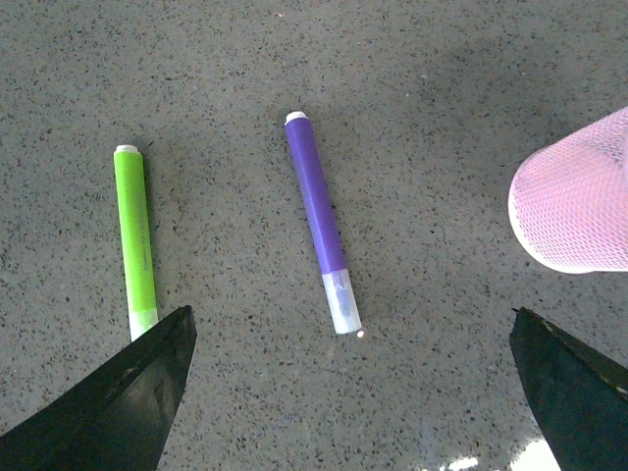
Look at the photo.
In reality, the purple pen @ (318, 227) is 15 millimeters wide.
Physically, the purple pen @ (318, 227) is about 132 millimeters in length.
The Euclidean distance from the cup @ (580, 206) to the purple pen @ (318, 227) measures 129 millimeters.
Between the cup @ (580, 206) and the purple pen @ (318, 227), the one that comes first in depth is the cup.
